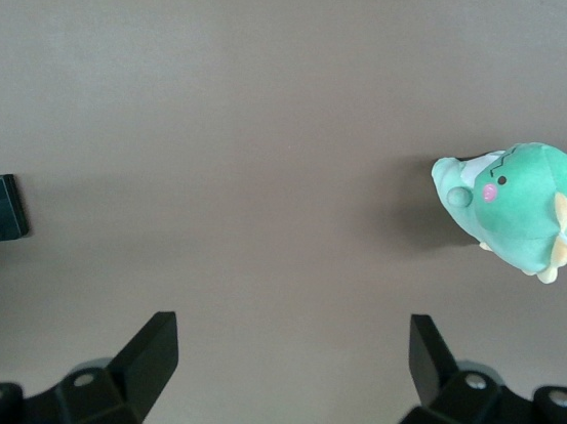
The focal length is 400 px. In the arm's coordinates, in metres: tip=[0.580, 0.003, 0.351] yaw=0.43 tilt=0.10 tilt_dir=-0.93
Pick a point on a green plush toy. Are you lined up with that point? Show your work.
Green plush toy: pixel (522, 199)
Spot straight below the gripper: (306, 168)
Offset right in the picture ~ 0.194 m
Offset up in the picture ~ 0.000 m
Picture right, in the arm's axes = (cos(yaw), sin(yaw)) = (cos(0.43), sin(0.43)) = (0.909, 0.417)
Picture up, in the arm's axes = (-sin(yaw), cos(yaw)) = (-0.417, 0.909)
Move = offset right * picture right + offset up * picture up = 0.194 * (0.909, 0.417) + 0.000 * (-0.417, 0.909) = (0.176, 0.081) m
Goal = tip + move = (0.580, 0.003) + (0.176, 0.081) = (0.756, 0.084) m
Length of the move = sqrt(0.176**2 + 0.081**2) = 0.194 m
Lined up (within 0.02 m)? 0.194 >= 0.02, so no
